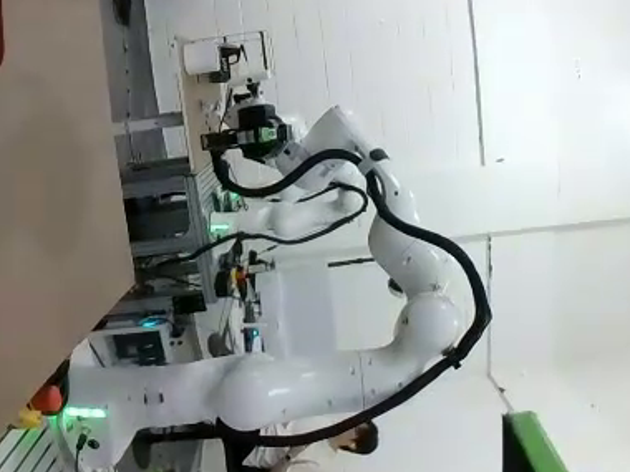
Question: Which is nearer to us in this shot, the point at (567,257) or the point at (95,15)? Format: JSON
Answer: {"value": "point at (95,15)"}

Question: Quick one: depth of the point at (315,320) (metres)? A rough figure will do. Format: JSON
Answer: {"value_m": 2.7}

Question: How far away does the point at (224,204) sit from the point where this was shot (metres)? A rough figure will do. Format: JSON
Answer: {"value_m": 3.0}

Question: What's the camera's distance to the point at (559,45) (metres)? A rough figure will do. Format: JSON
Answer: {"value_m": 3.9}

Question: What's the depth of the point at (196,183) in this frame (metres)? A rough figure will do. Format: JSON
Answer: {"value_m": 2.6}

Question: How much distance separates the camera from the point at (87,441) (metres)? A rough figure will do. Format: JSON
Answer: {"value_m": 1.0}

